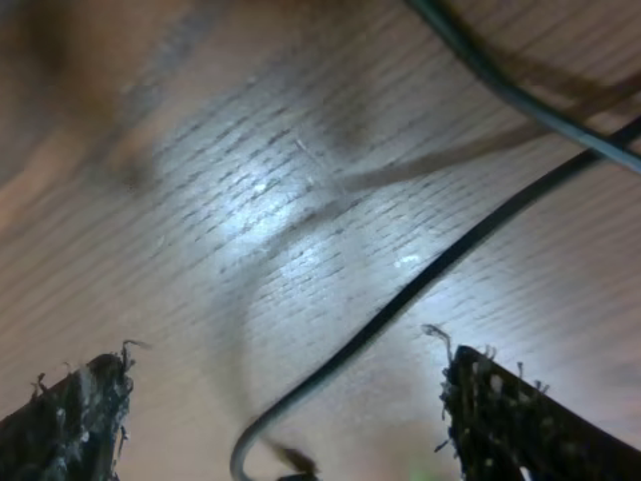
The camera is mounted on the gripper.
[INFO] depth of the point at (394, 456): 220 mm
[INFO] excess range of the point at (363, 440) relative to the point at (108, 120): 107 mm
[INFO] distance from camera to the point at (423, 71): 106 mm
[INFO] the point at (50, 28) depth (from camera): 87 mm
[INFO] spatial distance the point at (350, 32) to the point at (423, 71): 21 mm
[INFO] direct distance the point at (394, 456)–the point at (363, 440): 24 mm
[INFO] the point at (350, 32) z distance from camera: 98 mm
